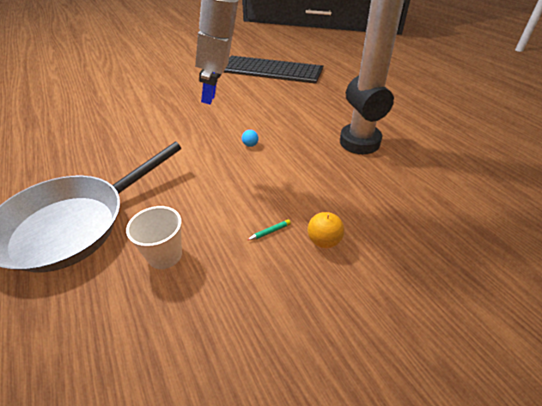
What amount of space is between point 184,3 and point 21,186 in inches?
61.76

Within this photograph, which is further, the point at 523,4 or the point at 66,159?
the point at 523,4

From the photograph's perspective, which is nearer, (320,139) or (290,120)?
(320,139)

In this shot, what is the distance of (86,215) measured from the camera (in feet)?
2.281

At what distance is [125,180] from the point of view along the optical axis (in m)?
0.708

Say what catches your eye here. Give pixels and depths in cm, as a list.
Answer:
- keyboard [274,69]: 120.0 cm
- pan [62,219]: 68.9 cm
- cup [156,231]: 62.4 cm
- marker [270,230]: 65.5 cm

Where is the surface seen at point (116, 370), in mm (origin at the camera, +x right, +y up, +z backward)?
(-218, -236, -479)

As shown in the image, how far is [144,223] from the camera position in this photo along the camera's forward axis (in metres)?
0.602

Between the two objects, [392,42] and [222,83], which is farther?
[222,83]

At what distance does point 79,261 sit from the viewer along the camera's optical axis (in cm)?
61.5

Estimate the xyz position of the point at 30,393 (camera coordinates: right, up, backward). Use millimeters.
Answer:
(-325, -258, -458)

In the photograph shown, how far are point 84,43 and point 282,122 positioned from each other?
105.2 centimetres

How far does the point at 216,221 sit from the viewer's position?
2.251 ft

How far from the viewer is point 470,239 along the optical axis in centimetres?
64.9

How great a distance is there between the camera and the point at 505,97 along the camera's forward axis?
106.4cm

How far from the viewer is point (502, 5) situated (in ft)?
5.966

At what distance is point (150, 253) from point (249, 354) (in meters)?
0.226

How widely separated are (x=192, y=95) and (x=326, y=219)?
703 millimetres
